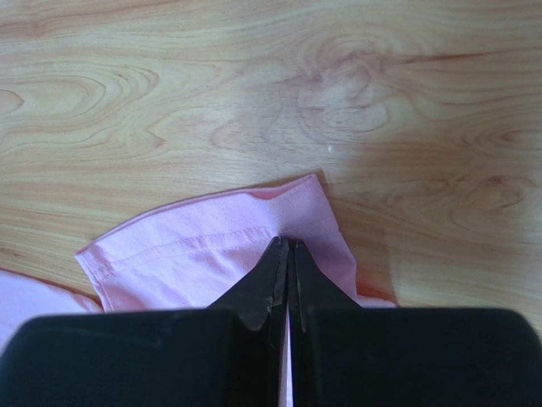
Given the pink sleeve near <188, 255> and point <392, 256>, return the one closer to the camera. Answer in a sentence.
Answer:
In the depth comparison of the pink sleeve near <188, 255> and point <392, 256>, the closer one is point <392, 256>.
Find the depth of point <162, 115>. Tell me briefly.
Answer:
The depth at point <162, 115> is 15.3 centimetres.
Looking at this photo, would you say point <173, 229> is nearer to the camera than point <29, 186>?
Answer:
Yes
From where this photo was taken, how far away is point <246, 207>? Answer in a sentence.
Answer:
Relative to the camera, point <246, 207> sits at a depth of 15.4 centimetres.
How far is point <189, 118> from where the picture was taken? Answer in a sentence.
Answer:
From where the picture was taken, point <189, 118> is about 14.8 centimetres away.
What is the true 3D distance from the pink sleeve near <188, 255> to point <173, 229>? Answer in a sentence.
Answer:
The real-world distance between the pink sleeve near <188, 255> and point <173, 229> is approximately 1.5 centimetres.
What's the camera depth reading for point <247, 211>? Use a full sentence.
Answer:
The distance between the camera and point <247, 211> comes out to 15.5 centimetres.
